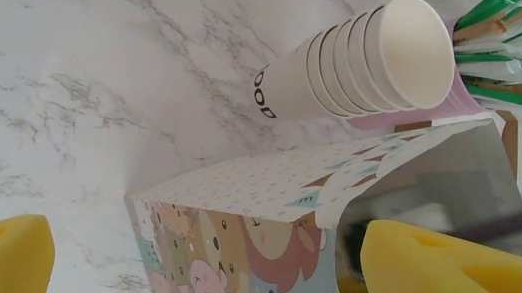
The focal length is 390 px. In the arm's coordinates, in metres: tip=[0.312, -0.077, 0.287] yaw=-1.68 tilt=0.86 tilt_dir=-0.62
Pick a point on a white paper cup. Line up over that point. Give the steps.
White paper cup: pixel (407, 40)
Going straight down, the gripper lands at: (51, 209)
Gap right in the picture ≈ 0.238 m
Gap up in the picture ≈ 0.140 m
Picture right, in the arm's axes = (cos(yaw), sin(yaw)) = (cos(-1.68), sin(-1.68)) = (-0.109, -0.994)
Picture up, in the arm's axes = (-sin(yaw), cos(yaw)) = (0.994, -0.109)
Move = gap right * picture right + gap up * picture up = 0.238 * (-0.109, -0.994) + 0.140 * (0.994, -0.109) = (0.113, -0.252) m
Goal = tip + move = (0.312, -0.077) + (0.113, -0.252) = (0.425, -0.329) m
Length of the move = sqrt(0.113^2 + (-0.252)^2) = 0.276 m
Already lined up (within 0.02 m)? 0.276 >= 0.02, so no
